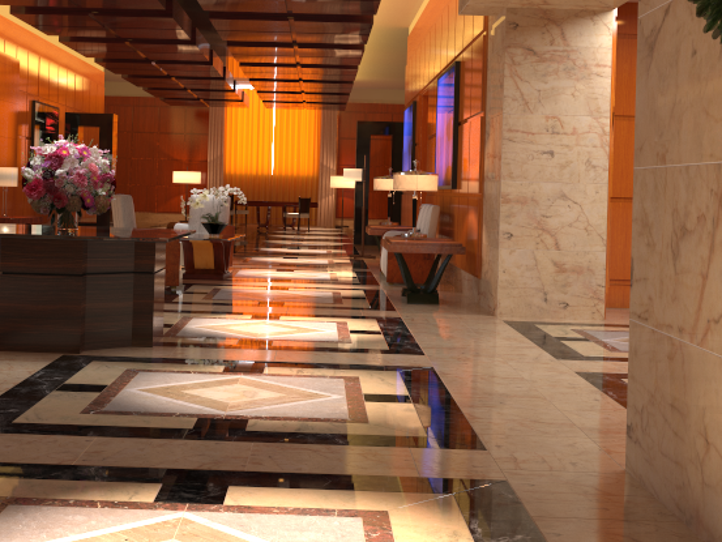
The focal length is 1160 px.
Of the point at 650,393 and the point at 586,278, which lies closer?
the point at 650,393

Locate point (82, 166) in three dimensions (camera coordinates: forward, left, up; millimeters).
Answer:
(7624, 1861, 696)

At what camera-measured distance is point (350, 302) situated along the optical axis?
36.8 ft

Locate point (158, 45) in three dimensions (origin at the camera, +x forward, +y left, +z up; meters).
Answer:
(17.84, 3.18, 3.54)

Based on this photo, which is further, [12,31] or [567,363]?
[12,31]

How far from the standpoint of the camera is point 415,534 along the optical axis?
371 cm

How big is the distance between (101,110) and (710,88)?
82.7ft

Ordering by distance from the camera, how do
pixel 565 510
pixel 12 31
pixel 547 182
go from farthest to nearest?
pixel 12 31, pixel 547 182, pixel 565 510

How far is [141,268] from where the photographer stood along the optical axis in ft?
24.9

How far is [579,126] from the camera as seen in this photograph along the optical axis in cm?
1027

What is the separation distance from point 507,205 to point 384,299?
6.25 ft

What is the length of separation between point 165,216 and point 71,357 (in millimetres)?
28038

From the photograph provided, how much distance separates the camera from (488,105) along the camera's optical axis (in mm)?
11078

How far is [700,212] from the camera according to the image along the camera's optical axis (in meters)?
3.85

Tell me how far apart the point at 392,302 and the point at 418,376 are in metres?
4.54

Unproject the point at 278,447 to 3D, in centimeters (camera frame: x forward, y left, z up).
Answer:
(485, 34, -73)

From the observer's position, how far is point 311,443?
4951 millimetres

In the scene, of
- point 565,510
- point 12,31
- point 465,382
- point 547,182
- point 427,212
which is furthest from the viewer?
point 12,31

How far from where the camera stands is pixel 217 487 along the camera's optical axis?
416 centimetres

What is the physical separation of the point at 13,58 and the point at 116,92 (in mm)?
15623

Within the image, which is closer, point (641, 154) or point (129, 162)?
point (641, 154)

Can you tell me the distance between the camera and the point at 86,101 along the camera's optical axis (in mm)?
25854

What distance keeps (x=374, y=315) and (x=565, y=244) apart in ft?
5.95
